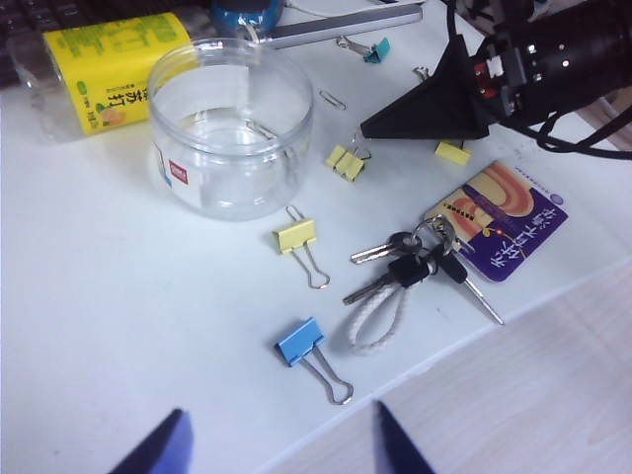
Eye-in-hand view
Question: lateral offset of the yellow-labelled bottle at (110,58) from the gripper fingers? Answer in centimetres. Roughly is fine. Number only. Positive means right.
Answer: -13

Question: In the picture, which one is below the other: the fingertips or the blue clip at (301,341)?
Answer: the fingertips

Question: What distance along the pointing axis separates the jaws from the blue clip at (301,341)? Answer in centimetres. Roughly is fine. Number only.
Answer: 13

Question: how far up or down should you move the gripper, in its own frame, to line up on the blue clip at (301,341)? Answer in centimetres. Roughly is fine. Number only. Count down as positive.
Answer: 9

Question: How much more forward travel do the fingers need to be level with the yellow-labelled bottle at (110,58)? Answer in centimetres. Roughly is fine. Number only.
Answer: 23

